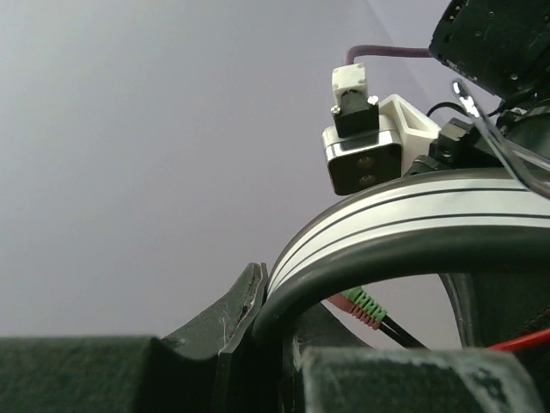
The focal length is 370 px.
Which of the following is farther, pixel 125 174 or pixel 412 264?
pixel 125 174

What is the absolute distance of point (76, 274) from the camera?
483 millimetres

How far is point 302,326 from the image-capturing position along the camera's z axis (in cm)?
8.2

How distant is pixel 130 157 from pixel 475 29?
0.465 m

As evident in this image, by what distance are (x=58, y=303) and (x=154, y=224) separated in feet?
0.490

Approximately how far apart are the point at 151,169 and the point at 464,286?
0.477 m

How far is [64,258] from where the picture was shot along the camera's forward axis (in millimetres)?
481

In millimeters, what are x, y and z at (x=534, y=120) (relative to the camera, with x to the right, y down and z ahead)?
(119, -40, 162)

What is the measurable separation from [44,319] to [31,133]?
9.35 inches

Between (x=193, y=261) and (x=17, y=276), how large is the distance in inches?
8.27

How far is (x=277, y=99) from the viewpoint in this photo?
0.639 meters

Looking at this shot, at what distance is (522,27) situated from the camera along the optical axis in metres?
0.174

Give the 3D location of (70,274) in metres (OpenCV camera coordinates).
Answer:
(-0.258, 0.087, 0.480)

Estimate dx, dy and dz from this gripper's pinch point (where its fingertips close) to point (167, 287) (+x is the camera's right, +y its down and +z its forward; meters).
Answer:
(-0.149, 0.085, 0.367)

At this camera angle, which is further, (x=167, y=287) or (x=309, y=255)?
(x=167, y=287)

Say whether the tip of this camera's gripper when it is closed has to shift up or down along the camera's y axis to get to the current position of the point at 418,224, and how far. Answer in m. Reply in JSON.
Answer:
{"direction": "up", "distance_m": 0.023}

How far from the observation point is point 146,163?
1.771 feet

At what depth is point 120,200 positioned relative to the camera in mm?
518

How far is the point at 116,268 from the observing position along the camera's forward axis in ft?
1.638

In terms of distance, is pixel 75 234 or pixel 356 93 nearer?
pixel 356 93

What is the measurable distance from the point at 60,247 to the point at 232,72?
36.7 centimetres

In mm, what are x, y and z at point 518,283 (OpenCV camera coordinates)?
(96, 30, 139)

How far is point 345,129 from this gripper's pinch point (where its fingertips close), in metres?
0.091

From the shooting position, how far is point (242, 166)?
1.945ft

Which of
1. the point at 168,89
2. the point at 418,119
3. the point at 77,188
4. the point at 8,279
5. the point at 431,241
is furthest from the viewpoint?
the point at 168,89

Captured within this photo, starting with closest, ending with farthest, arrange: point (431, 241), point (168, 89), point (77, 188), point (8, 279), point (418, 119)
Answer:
1. point (431, 241)
2. point (418, 119)
3. point (8, 279)
4. point (77, 188)
5. point (168, 89)

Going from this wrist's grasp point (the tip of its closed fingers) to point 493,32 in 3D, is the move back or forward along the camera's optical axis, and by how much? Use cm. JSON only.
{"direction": "forward", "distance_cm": 3.4}
